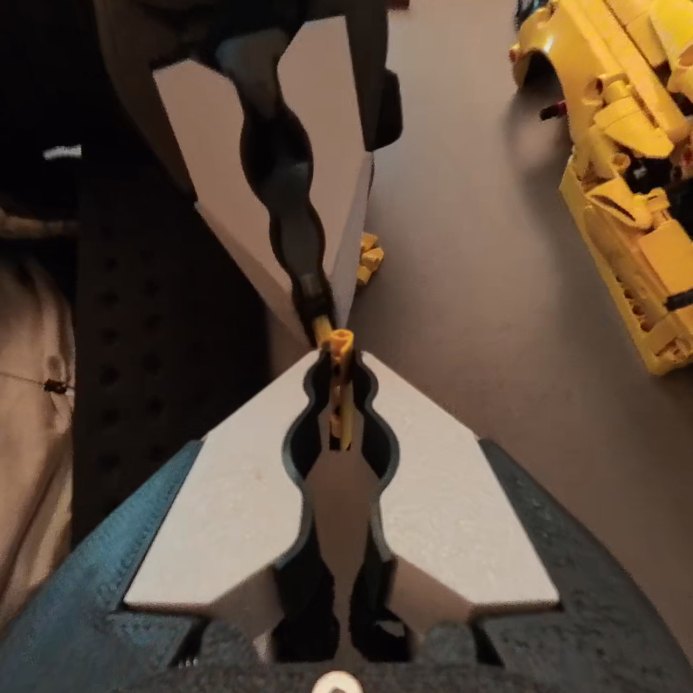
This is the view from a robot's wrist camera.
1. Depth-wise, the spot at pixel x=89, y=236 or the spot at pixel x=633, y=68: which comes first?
the spot at pixel x=633, y=68
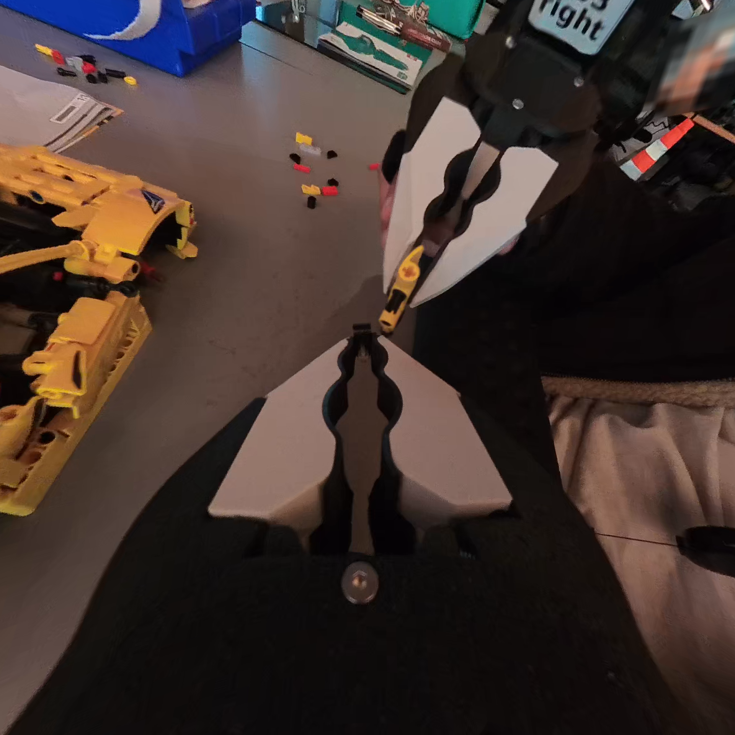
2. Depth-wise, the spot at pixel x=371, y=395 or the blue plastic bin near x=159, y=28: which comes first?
the spot at pixel x=371, y=395
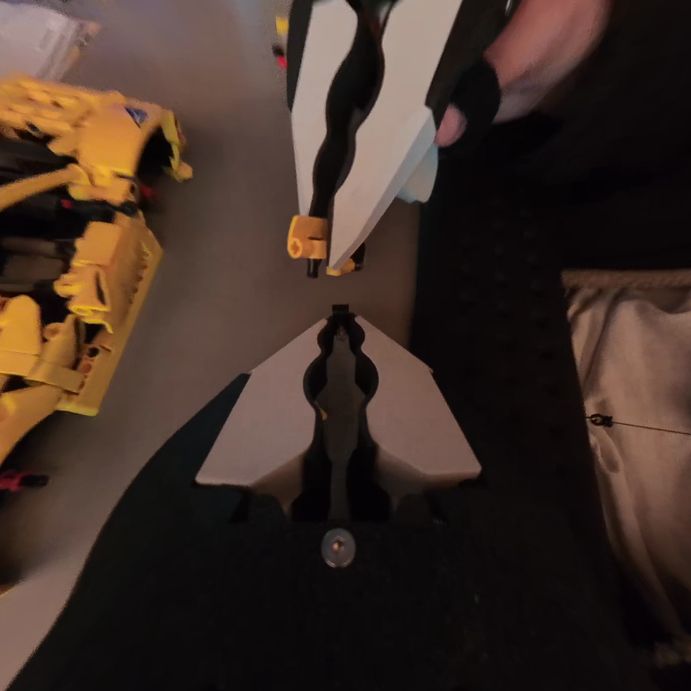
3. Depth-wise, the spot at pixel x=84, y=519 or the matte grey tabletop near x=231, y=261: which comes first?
the spot at pixel x=84, y=519
